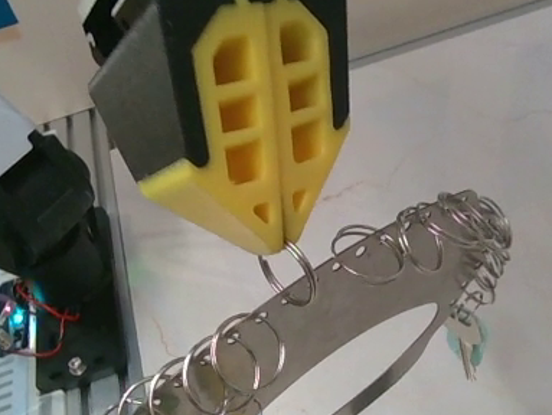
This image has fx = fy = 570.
> Judging by depth only, is the surface at (535, 15) nearer to the viewer than the surface at (270, 162)? Write 1 for yes and 0 for no.
0
> What's the z-distance of the surface at (205, 297) from the camera? In mm, please. Roughly is fine. Answer in a sentence.
I'd estimate 463 millimeters.
> camera to the surface at (54, 25) distance pls
In mm, please. Roughly is fine. Tell me briefly.
Looks like 656 millimeters.
> Say whether the surface at (372, 75) is located less than 1000 millimeters from the camera that shot this. Write 1 for yes and 0 for no.
1
> how far away is the surface at (480, 117) from the camera in this shot
In mm, please. Roughly is fine. Tell me briefly.
Approximately 573 millimeters.
> What distance separates the surface at (480, 117) from the surface at (535, 15)? In mm, please. Roughly is fine. Tell me briefly.
roughly 224 millimeters
> Find the depth of the surface at (382, 88). In mm, please. Roughly is fine. Tell me briefly.
Depth: 644 millimeters.
